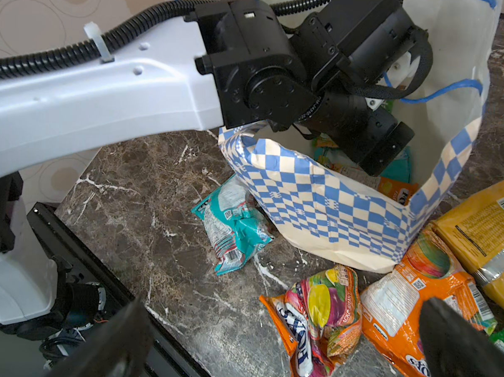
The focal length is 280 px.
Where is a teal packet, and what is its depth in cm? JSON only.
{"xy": [237, 226], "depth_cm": 42.2}
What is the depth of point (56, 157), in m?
0.181
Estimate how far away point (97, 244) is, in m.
0.551
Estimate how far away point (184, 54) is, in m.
0.177
